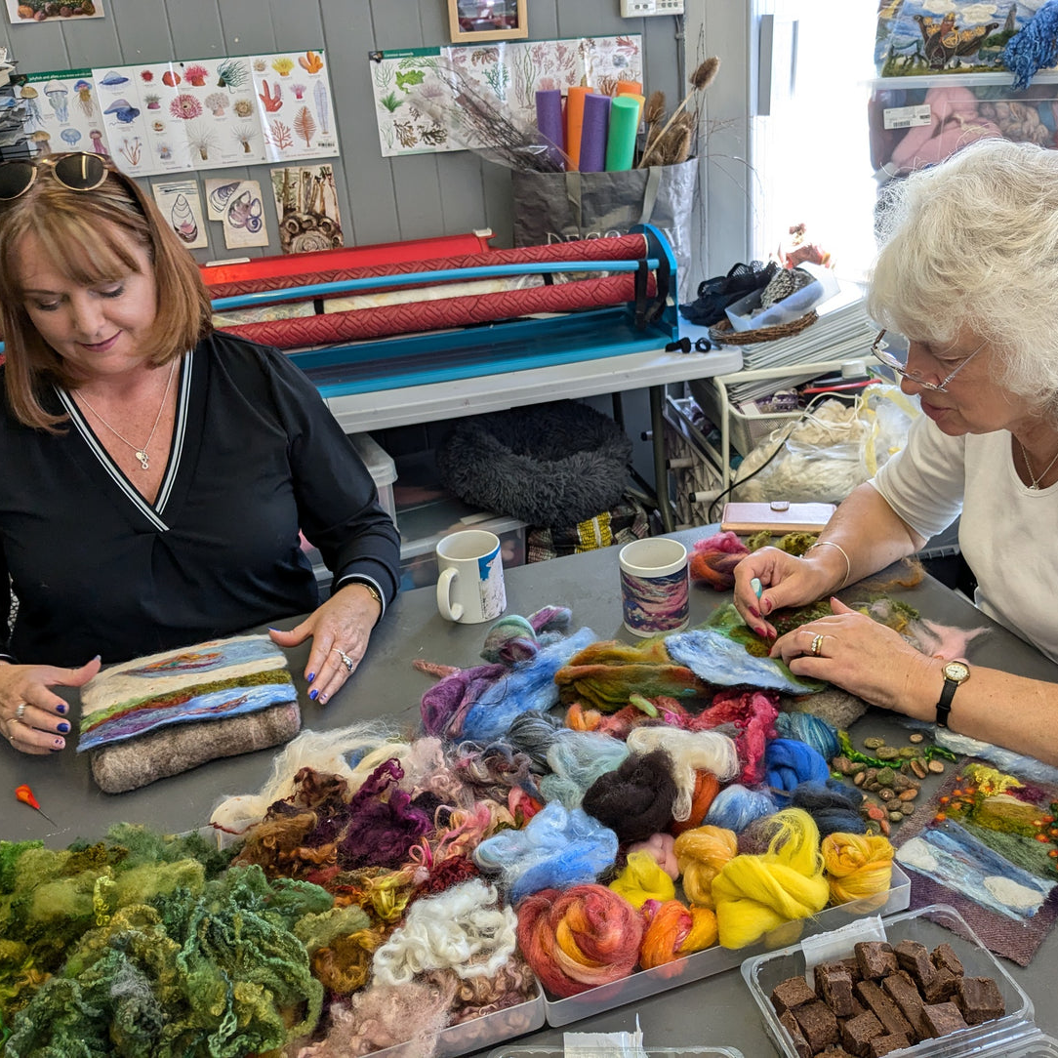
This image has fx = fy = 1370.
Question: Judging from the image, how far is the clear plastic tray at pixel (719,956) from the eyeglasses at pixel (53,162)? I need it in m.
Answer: The 3D distance between the clear plastic tray at pixel (719,956) and the eyeglasses at pixel (53,162) comes to 1.07m.

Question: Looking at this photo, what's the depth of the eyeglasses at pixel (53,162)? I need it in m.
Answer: Seen from the camera, the eyeglasses at pixel (53,162) lie at a depth of 1.45m.

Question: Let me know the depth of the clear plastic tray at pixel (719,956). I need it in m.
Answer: As far as I can tell, the clear plastic tray at pixel (719,956) is 1.03m from the camera.

